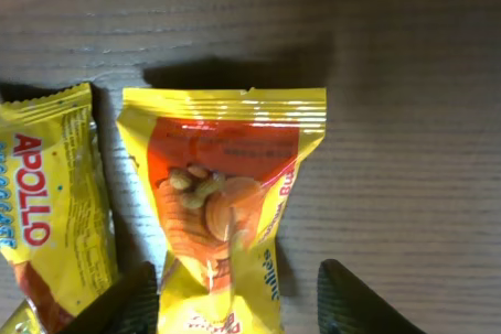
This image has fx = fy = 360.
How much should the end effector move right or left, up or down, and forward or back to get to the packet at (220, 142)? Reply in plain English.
Roughly 0.4 cm to the left, 3.0 cm up and 2.9 cm forward.
